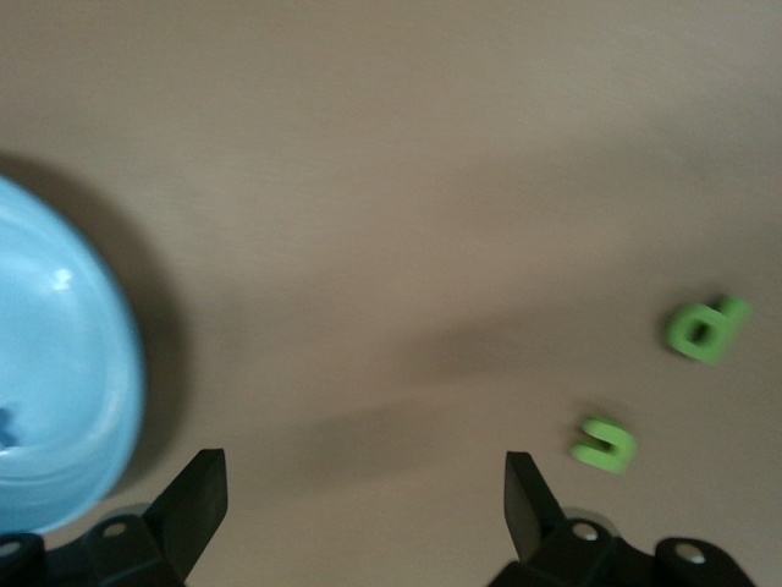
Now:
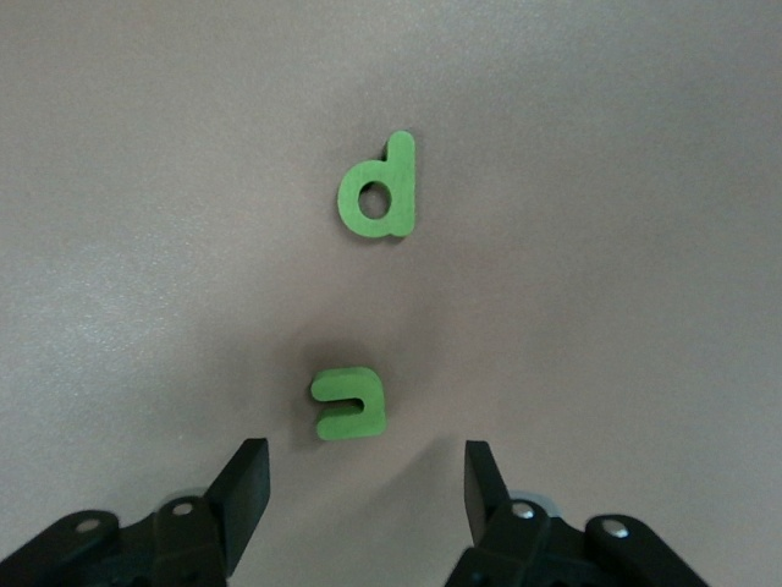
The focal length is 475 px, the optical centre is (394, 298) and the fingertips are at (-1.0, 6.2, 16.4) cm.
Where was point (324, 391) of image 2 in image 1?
[592, 429]
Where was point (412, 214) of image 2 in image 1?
[721, 352]
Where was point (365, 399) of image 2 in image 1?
[616, 447]
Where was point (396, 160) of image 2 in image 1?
[732, 318]
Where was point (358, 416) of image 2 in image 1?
[604, 454]
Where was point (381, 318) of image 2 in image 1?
[658, 405]
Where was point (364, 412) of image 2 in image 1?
[609, 454]
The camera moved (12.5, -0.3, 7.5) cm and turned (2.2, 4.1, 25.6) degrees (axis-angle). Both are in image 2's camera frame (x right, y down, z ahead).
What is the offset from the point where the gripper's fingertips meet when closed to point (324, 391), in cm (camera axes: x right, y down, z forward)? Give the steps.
Same point in image 1: (592, 429)
Lens distortion: small
With the camera's turn undone = (592, 429) rotated by (-2.2, -4.1, -25.6) degrees = (595, 355)
Shift in x = 595 − 324 = 271 px
Pixels from centre = 595 − 394 = 201 px
Depth = (focal length × move right − pixels from centre × move ahead) ÷ shift = (475 × 12.5 − 201 × 7.5) ÷ 271 = (5937.5 − 1507.5) ÷ 271 = 4430 ÷ 271 = 16.3 cm
Right of the camera = (x − centre x) × depth ÷ focal length = (324 − 394) × 16.3 ÷ 475 = -2.4 cm
Down from the camera = (y − centre y) × depth ÷ focal length = (391 − 298) × 16.3 ÷ 475 = 3.2 cm
Offset = (right, down, depth) − fingertips = (-2.4, 3.2, 16.3) − (-1.0, 6.2, 16.4) = (-1.4, -3.0, -0.1) cm
Between the fingers? no
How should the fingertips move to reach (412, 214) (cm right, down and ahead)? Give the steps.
Same point in image 1: (721, 352)
Lens distortion: small
With the camera's turn undone = (721, 352) rotated by (-2.2, -4.1, -25.6) degrees = (669, 234)
Shift in x = 669 − 412 = 257 px
Pixels from centre = 669 − 394 = 275 px
Depth = (focal length × move right − pixels from centre × move ahead) ÷ shift = (475 × 12.5 − 275 × 7.5) ÷ 257 = (5937.5 − 2062.5) ÷ 257 = 3875 ÷ 257 = 15.1 cm
Right of the camera = (x − centre x) × depth ÷ focal length = (412 − 394) × 15.1 ÷ 475 = 0.6 cm
Down from the camera = (y − centre y) × depth ÷ focal length = (214 − 298) × 15.1 ÷ 475 = -2.7 cm
Offset = (right, down, depth) − fingertips = (0.6, -2.7, 15.1) − (-1.0, 6.2, 16.4) = (1.6, -8.9, -1.3) cm
Between the fingers? no
